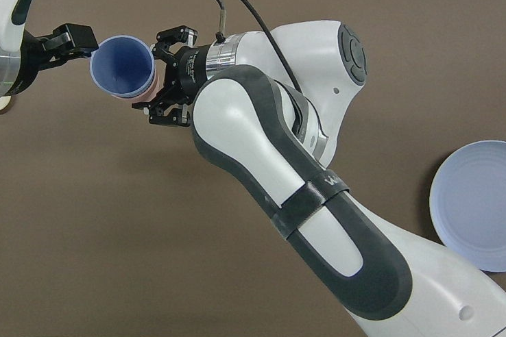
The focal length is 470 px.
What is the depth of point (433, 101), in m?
0.85
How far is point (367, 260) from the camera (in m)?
0.35
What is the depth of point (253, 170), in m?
0.41
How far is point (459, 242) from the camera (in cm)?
81.9
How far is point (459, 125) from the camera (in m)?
0.85
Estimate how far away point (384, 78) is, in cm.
86.7
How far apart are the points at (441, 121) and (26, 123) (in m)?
0.75
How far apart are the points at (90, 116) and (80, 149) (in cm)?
6.3
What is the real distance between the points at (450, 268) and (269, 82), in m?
0.21
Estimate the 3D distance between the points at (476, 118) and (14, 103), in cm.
83.9
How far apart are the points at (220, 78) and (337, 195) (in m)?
0.15
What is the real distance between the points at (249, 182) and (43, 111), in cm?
56.5
